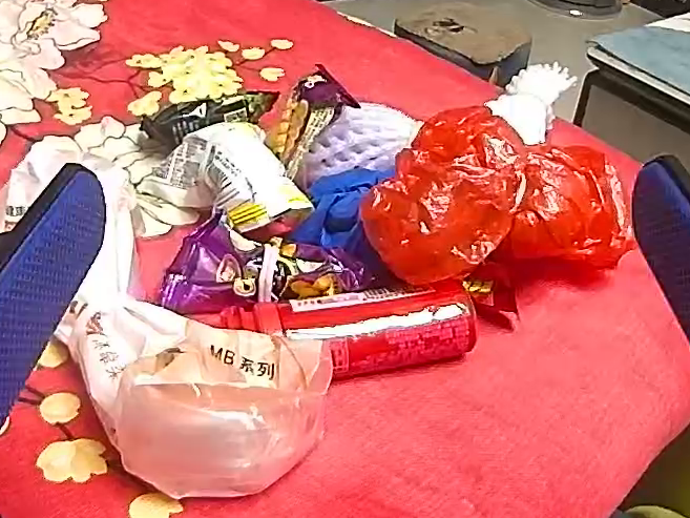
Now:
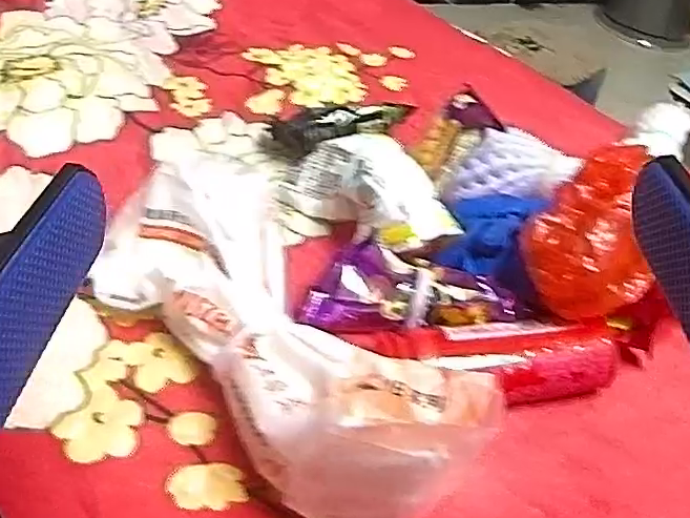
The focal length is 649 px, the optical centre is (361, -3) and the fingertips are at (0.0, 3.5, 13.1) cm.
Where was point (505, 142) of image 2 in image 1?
[363, 118]
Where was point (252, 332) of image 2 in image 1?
[96, 311]
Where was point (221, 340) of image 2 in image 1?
[72, 322]
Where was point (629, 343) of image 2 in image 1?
[496, 306]
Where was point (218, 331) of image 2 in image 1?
[71, 313]
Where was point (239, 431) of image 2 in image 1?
[94, 406]
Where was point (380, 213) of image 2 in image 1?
[229, 195]
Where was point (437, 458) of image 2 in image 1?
[249, 420]
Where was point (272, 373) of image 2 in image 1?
[107, 346]
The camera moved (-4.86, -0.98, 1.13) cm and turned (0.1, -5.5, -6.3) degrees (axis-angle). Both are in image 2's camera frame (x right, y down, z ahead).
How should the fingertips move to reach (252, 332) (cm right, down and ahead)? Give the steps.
Same point in image 1: (96, 311)
Lens distortion: too large to triangulate
Depth ≈ 18.7 cm
Right of the camera ≈ -3.5 cm
Down from the camera ≈ 10.8 cm
From the fingertips = (right, down, depth) - fingertips = (-3.5, 10.8, 18.7) - (0.0, 3.5, 13.1) = (-3.5, 7.3, 5.6) cm
If I closed now, would that point be between the fingertips? no
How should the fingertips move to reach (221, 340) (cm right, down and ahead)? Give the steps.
Same point in image 1: (72, 322)
Lens distortion: too large to triangulate
Depth ≈ 18.9 cm
Right of the camera ≈ -4.6 cm
Down from the camera ≈ 11.3 cm
From the fingertips = (right, down, depth) - fingertips = (-4.6, 11.3, 18.9) - (0.0, 3.5, 13.1) = (-4.6, 7.8, 5.8) cm
If I closed now, would that point be between the fingertips? no
